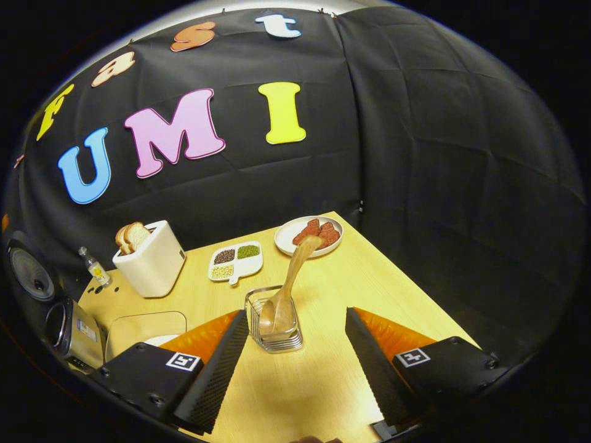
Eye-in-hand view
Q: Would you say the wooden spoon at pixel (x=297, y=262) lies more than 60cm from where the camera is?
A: no
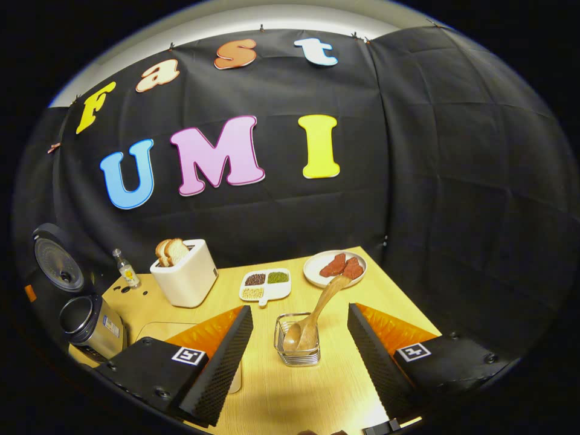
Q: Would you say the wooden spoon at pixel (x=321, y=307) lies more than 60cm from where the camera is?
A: no
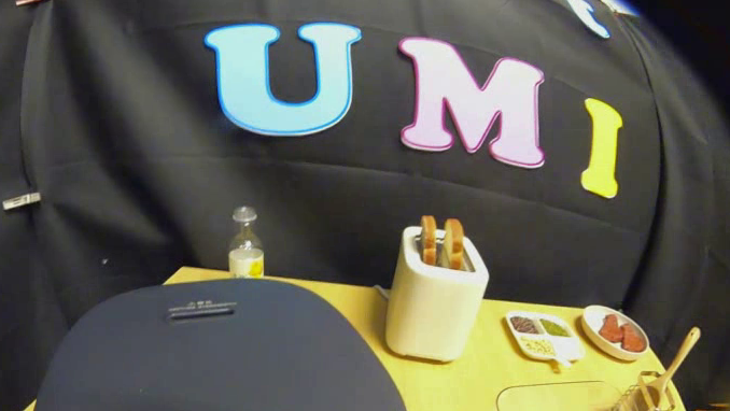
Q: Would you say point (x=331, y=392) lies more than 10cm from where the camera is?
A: yes
